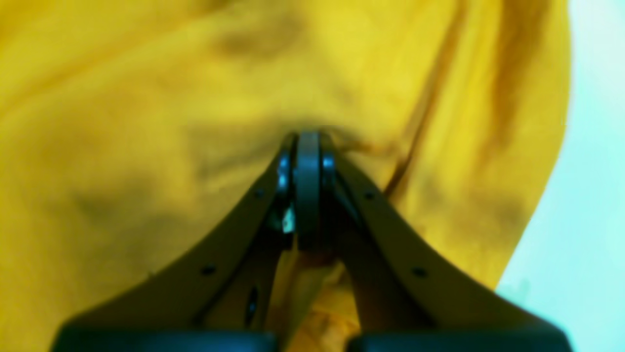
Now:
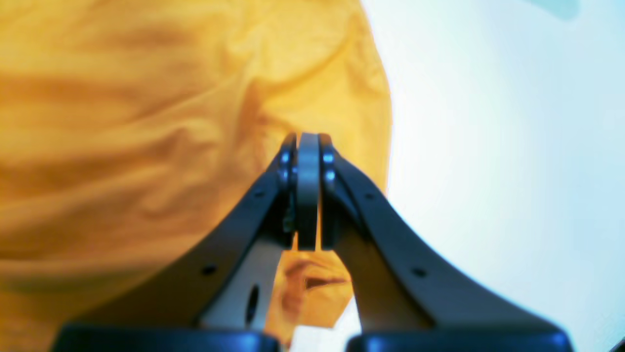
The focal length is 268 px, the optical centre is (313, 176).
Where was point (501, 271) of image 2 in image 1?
out of view
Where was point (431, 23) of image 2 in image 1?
out of view
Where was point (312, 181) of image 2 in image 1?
moved
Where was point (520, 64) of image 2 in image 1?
out of view
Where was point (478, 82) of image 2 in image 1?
out of view
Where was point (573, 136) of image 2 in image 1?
out of view
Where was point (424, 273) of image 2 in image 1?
on the gripper
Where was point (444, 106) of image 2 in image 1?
out of view
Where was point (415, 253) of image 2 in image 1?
on the gripper
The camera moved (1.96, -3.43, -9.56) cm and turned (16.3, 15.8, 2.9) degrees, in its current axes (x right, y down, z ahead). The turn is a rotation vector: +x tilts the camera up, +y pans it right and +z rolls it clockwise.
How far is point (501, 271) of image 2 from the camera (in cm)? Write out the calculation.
Match in image 1: out of view, so can't triangulate
Depth by eye ≈ 25.3 cm
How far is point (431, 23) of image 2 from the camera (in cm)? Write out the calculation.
Match in image 1: out of view, so can't triangulate
Depth by eye ≈ 24.3 cm
